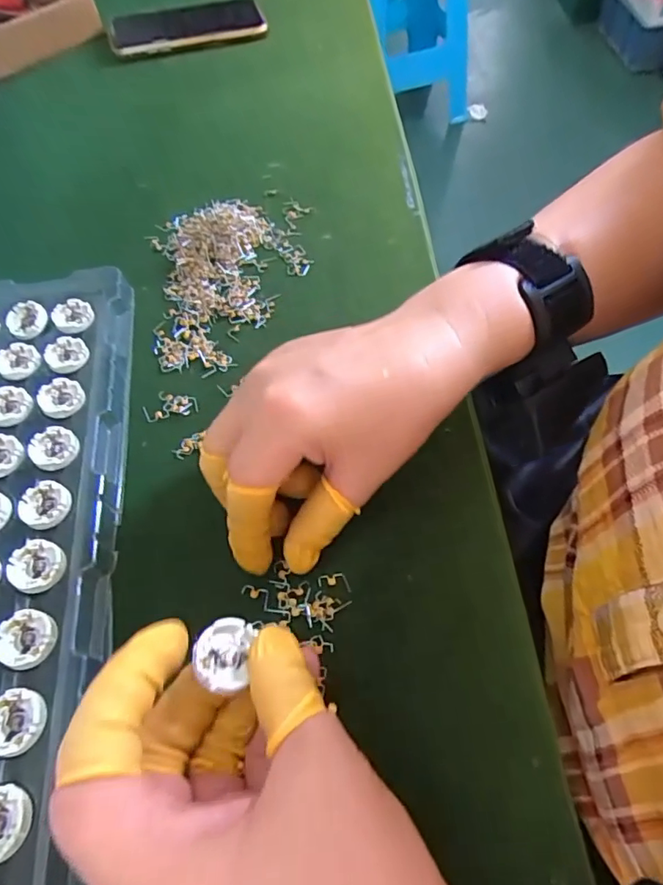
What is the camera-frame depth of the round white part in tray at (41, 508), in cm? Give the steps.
Opposite edges: (17, 505), (72, 505)
Real size parallel to the image plane ≈ 2.6 cm
Apparent size = 72 - 17 = 55 px
Focal length ≈ 540 px
Depth = focal length * real size / apparent size = 540 * 2.6 / 55 = 25.5 cm
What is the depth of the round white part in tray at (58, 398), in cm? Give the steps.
Opposite edges: (36, 398), (85, 398)
Real size parallel to the image plane ≈ 2.7 cm
Apparent size = 85 - 36 = 49 px
Depth = focal length * real size / apparent size = 540 * 2.7 / 49 = 29.8 cm
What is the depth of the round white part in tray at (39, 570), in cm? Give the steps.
Opposite edges: (5, 565), (66, 565)
Real size parallel to the image plane ≈ 2.7 cm
Apparent size = 66 - 5 = 61 px
Depth = focal length * real size / apparent size = 540 * 2.7 / 61 = 23.9 cm
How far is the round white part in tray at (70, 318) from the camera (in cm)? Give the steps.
Opposite edges: (50, 316), (95, 316)
Real size parallel to the image plane ≈ 2.7 cm
Apparent size = 95 - 50 = 45 px
Depth = focal length * real size / apparent size = 540 * 2.7 / 45 = 32.4 cm
